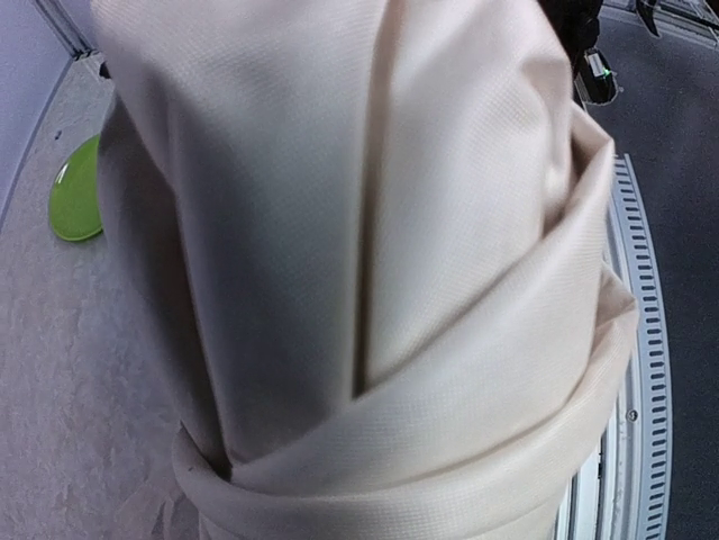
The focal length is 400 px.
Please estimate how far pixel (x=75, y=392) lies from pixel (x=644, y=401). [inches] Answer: 22.5 inches.
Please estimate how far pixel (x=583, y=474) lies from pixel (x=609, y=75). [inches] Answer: 18.8 inches.
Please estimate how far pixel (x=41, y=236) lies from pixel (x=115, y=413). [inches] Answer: 10.3 inches.
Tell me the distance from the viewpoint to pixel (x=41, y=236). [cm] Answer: 39.7 centimeters.
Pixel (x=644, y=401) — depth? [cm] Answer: 29.5 centimeters.
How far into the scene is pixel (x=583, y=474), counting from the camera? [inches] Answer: 11.1 inches.
